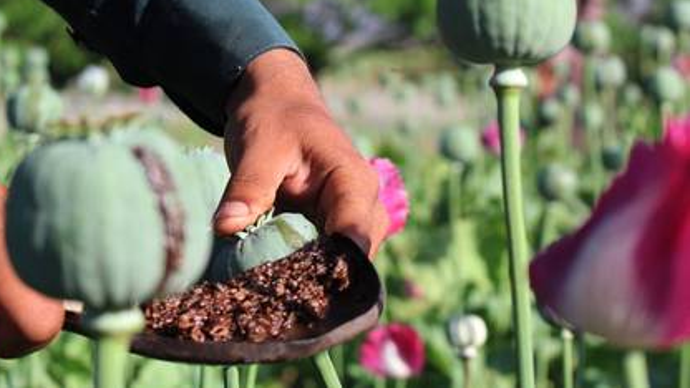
What's the z-distance of the opium poppy pod @ (108, 219) from the camera?
(a) 695 millimeters (b) 328 millimeters
a
Of pixel (619, 203) and pixel (337, 281), which lies nearer to the camera?
(a) pixel (619, 203) (b) pixel (337, 281)
a
Estimate how far from the lens pixel (581, 262) is.
(a) 493 millimeters (b) 725 millimeters (c) 227 millimeters (d) 335 millimeters
b
Depth estimate for pixel (151, 282), please.
(a) 166 millimeters (b) 81 millimeters (c) 702 millimeters (d) 341 millimeters
c
Estimate the true distance between pixel (581, 262) and the opium poppy pod @ (108, 219).
(a) 134 millimeters (b) 625 millimeters (c) 1349 millimeters (d) 289 millimeters
a
How far is pixel (337, 281) to pixel (619, 203)?
(a) 990 millimeters (b) 502 millimeters (c) 254 millimeters
c
